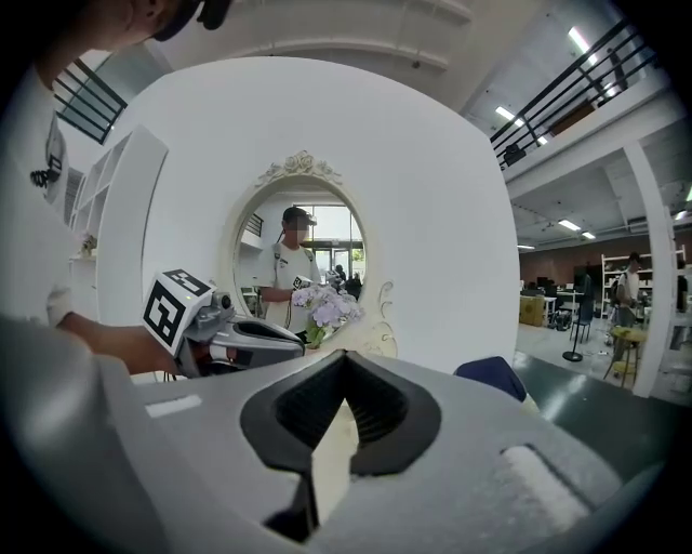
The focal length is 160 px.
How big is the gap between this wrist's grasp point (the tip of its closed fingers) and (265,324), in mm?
144

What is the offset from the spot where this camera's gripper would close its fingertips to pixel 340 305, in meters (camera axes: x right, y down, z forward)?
(-0.005, 0.020, 0.263)

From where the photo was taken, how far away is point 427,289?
1.678 feet

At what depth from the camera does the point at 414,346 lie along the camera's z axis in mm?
509

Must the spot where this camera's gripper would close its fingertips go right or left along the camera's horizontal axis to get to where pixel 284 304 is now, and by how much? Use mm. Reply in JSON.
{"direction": "left", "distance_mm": 187}

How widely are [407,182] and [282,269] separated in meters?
0.53

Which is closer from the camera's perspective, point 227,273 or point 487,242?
point 227,273

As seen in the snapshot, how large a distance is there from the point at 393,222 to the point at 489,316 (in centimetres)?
56.8

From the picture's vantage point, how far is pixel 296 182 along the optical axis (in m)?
0.51

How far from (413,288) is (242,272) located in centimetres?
57.7

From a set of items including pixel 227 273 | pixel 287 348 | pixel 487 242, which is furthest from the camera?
pixel 487 242

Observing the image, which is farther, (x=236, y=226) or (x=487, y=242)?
(x=487, y=242)

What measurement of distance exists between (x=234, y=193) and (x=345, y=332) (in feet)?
1.98

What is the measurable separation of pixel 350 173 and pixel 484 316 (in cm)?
75.6

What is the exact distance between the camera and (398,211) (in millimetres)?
506

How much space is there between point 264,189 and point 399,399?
620 millimetres

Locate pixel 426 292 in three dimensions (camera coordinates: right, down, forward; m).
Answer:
(0.273, 0.063, 0.511)

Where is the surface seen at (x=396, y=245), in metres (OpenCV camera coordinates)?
(0.163, -0.092, 0.502)

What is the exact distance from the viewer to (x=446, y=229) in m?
0.52

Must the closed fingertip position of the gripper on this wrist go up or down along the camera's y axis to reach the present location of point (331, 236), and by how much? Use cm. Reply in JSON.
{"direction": "up", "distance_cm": 17.4}

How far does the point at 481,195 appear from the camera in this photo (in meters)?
0.55

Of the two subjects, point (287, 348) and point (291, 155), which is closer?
point (287, 348)

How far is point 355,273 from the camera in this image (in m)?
0.51

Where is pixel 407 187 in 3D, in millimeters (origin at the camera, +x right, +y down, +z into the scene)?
(217, -301, 511)

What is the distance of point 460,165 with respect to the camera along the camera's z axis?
0.54 meters

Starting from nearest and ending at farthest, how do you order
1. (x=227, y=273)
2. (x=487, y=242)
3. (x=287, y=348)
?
(x=287, y=348)
(x=227, y=273)
(x=487, y=242)

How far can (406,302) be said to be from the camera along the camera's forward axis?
19.80 inches
